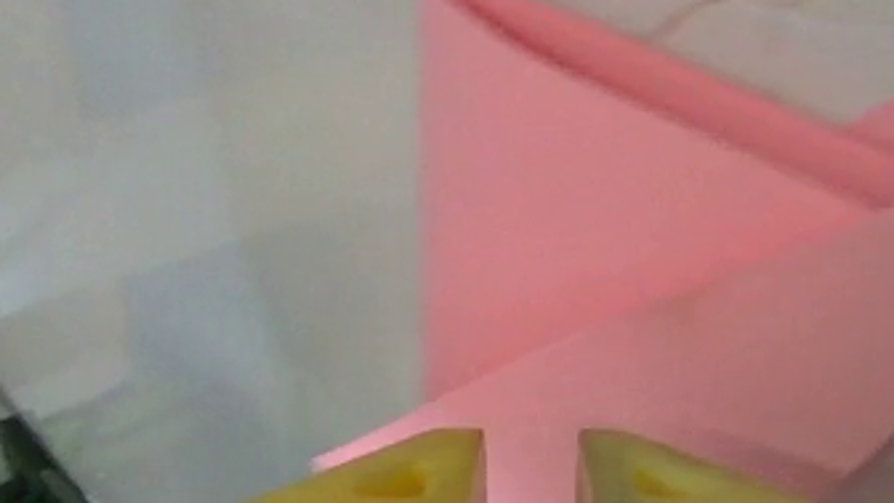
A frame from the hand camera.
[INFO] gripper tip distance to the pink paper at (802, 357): 1.3 inches
